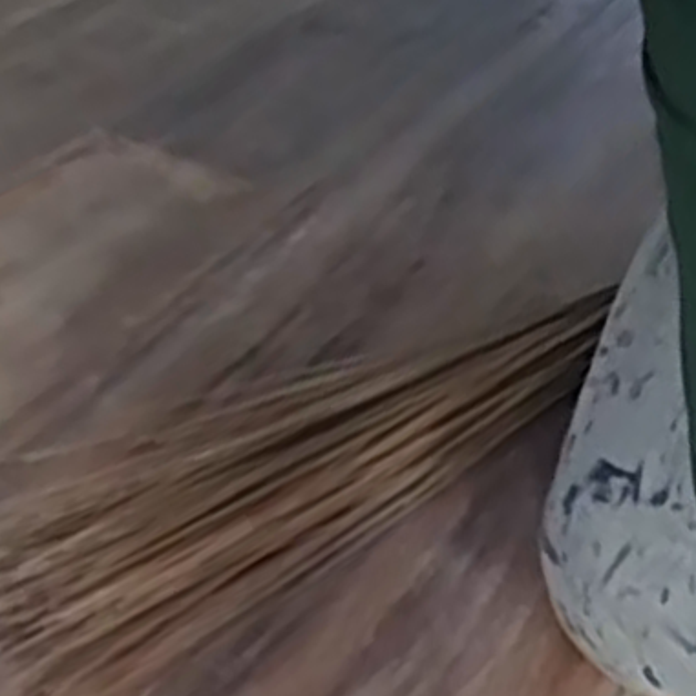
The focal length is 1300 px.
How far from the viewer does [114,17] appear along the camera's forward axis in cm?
112.6

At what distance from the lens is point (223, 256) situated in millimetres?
827

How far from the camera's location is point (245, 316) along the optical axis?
0.783m

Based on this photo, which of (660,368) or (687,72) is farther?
(660,368)

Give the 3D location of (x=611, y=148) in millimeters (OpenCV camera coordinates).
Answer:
(192, -145, 933)

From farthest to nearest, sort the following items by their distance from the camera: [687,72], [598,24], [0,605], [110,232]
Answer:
[598,24] > [110,232] > [0,605] > [687,72]

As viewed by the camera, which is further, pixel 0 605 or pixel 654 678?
pixel 0 605

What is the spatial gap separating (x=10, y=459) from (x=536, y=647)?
0.900 ft

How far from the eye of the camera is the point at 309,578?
0.617 m

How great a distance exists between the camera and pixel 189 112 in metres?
0.969

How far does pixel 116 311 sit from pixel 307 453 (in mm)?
196

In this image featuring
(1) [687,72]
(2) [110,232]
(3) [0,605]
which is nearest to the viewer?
(1) [687,72]

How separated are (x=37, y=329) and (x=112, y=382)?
69 millimetres

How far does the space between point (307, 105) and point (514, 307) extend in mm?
288

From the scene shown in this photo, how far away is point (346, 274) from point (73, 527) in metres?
0.274

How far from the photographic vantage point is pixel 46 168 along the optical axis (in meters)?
0.912

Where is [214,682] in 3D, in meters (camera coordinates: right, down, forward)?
(-0.057, 0.143, 0.577)

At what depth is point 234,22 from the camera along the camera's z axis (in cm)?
109.8

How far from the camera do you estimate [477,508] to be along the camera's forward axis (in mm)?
660

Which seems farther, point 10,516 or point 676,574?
point 10,516

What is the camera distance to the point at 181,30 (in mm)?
1081

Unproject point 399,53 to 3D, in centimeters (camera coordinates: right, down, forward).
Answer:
(4.2, -24.5, 107.1)

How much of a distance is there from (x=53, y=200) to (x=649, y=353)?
493 millimetres
